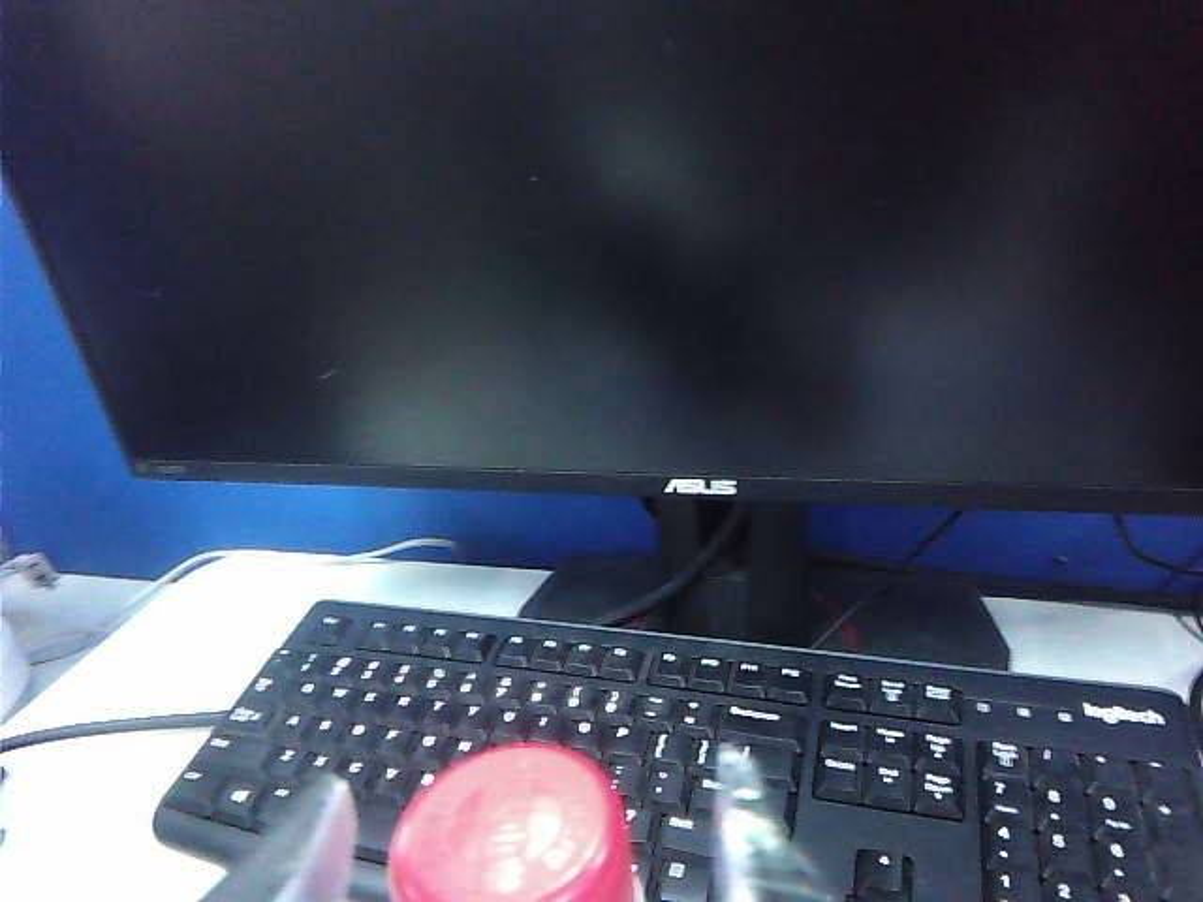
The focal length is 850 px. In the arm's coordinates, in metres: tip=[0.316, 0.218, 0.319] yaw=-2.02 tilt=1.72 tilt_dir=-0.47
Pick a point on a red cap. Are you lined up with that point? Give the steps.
Red cap: at (515, 825)
Spot straight below the gripper: (557, 888)
Offset right in the image ≈ -0.006 m
Offset up in the image ≈ 0.009 m
Image right, in the arm's axes = (cos(yaw), sin(yaw)) = (cos(-2.02), sin(-2.02)) = (-0.434, -0.901)
Image up, in the arm's axes = (-sin(yaw), cos(yaw)) = (0.901, -0.434)
Move = offset right × image right + offset up × image up = -0.006 × (-0.434, -0.901) + 0.009 × (0.901, -0.434) = (0.011, 0.002) m
Target = tip + move = (0.316, 0.218) + (0.011, 0.002) = (0.327, 0.220) m
Distance to move = √(0.011² + 0.002²) = 0.011 m
Lined up (within 0.02 m)? 0.011 < 0.02, so yes
